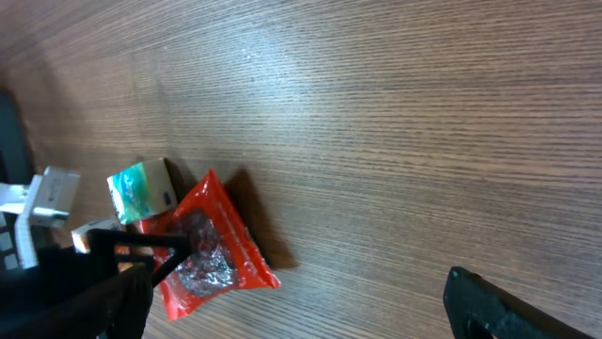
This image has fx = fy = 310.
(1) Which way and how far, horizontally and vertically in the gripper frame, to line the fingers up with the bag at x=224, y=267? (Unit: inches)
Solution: left 2.4 in, down 4.2 in
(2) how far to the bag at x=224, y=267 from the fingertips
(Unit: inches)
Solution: around 6.8 in
